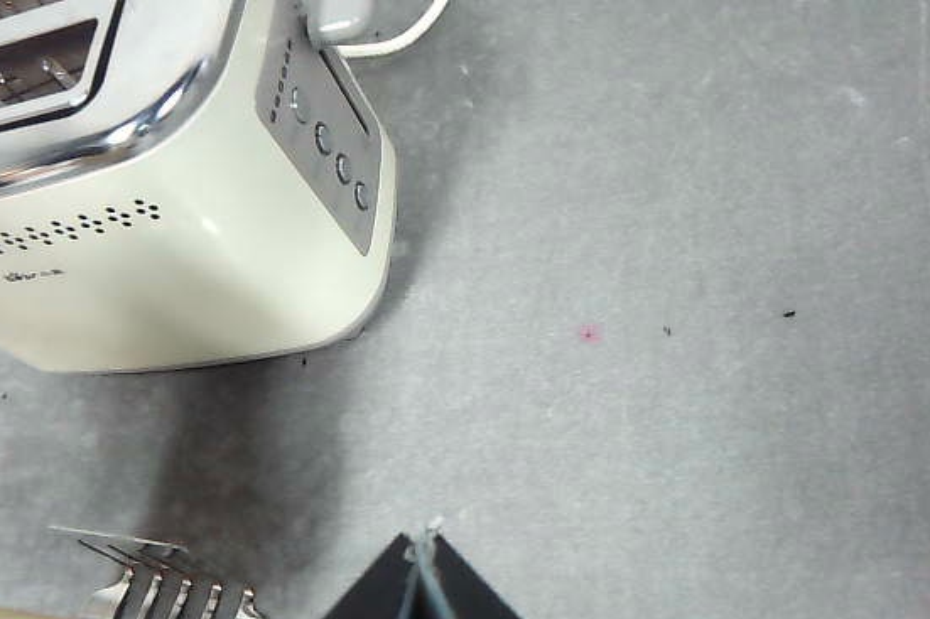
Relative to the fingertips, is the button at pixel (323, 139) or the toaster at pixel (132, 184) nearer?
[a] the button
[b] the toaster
b

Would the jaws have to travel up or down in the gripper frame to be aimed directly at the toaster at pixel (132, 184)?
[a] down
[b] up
b

